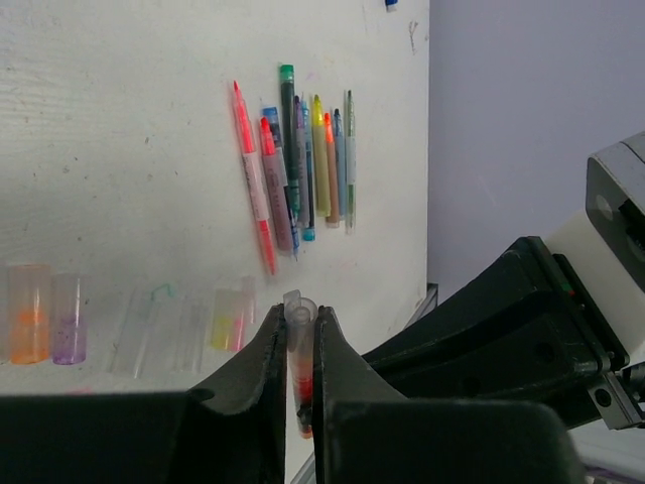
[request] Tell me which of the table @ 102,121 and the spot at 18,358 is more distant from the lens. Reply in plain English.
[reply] Comparing how far the table @ 102,121 and the spot at 18,358 are from the camera, the farther is the table @ 102,121.
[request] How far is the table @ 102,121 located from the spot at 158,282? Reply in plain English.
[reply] The straight-line distance between the table @ 102,121 and the spot at 158,282 is 86 mm.
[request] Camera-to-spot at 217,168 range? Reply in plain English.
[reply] The spot at 217,168 lies at roughly 246 mm from the camera.
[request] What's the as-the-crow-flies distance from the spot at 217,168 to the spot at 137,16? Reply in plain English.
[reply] The straight-line distance between the spot at 217,168 and the spot at 137,16 is 88 mm.
